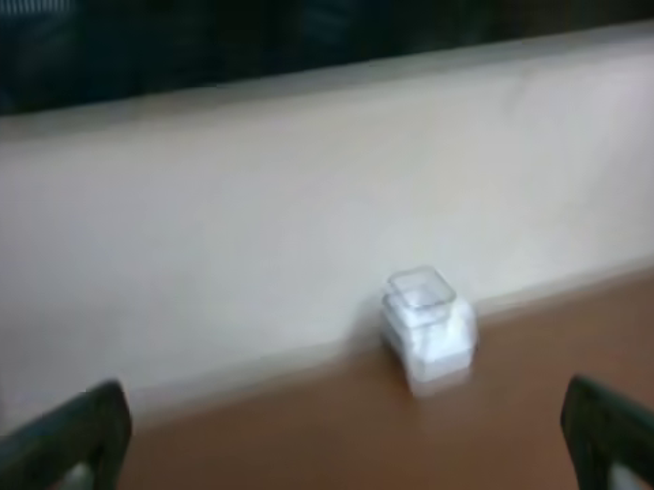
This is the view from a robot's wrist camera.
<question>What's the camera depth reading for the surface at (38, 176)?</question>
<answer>55.7 cm.</answer>
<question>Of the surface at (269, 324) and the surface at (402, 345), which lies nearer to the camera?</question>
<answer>The surface at (402, 345).</answer>
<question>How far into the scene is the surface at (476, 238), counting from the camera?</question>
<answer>69.0 cm.</answer>
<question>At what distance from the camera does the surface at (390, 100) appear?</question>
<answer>62.4 cm.</answer>
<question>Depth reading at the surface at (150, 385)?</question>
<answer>62.9 cm.</answer>
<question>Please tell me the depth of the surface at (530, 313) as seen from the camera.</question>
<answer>69.1 cm.</answer>
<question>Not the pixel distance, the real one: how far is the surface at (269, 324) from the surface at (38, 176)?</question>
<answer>34.8 cm.</answer>
